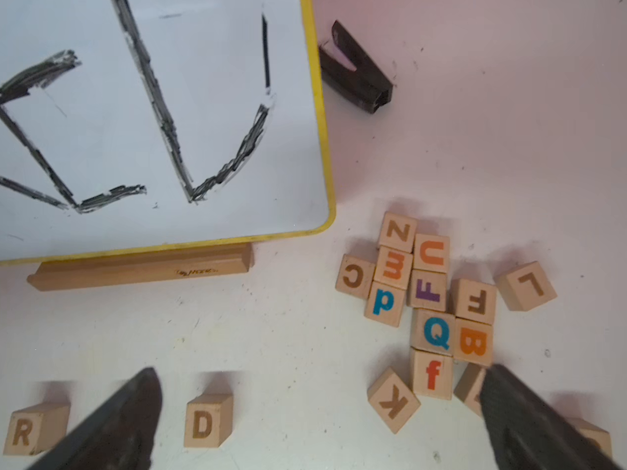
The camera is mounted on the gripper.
Q1. If the hand keeps moving straight where it points, how far until the fingertips are level with the black clip (millimetres)? Roughly is fine.
A1. 314 mm.

Q2. Should the end effector go left or right so it's aligned with the black clip?
A2. Right.

Q3. Find the gripper-frame vertical offset from the pointing axis to the black clip. (in millimetres) Roughly is fine.
A3. Up by 32 mm.

